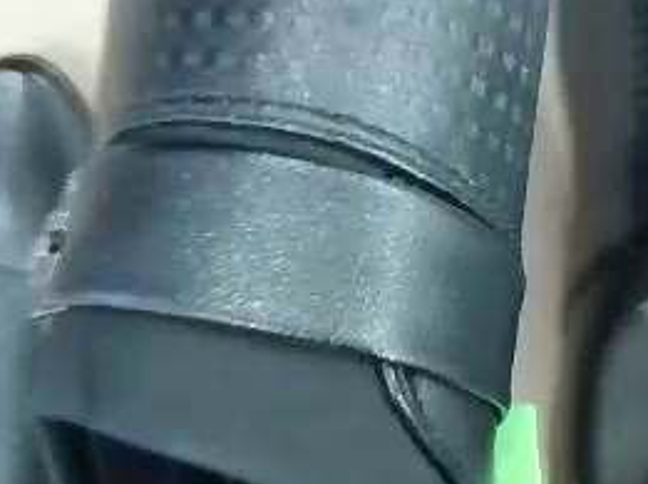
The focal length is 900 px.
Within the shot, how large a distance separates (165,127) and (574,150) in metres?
0.195

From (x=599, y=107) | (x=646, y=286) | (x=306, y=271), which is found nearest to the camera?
(x=306, y=271)

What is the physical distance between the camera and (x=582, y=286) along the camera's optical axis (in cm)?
23.4

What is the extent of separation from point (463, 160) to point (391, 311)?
2.2 cm

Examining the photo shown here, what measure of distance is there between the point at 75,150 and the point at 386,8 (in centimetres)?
18.9

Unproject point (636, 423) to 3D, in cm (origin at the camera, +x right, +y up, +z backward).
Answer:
(9.1, -5.4, -25.1)

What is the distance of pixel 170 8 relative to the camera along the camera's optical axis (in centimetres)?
11.2

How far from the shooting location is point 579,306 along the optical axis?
0.235 m

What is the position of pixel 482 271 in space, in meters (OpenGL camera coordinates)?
(0.020, -0.004, -0.111)

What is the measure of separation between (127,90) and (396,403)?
52 mm

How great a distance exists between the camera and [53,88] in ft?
0.894

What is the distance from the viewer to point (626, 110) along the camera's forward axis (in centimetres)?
22.2

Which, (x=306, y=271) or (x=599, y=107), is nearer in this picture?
(x=306, y=271)

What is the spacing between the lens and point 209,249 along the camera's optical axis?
0.102m

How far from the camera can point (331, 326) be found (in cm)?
10.1

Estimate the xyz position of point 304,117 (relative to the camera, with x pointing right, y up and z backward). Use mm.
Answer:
(-2, 14, -105)

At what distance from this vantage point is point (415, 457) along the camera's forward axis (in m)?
0.102

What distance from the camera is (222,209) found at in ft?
0.339

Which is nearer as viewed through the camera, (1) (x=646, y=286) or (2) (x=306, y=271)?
(2) (x=306, y=271)

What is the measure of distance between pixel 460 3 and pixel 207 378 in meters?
0.056

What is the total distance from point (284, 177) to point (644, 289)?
0.413ft

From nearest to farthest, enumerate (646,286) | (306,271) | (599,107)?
1. (306,271)
2. (646,286)
3. (599,107)
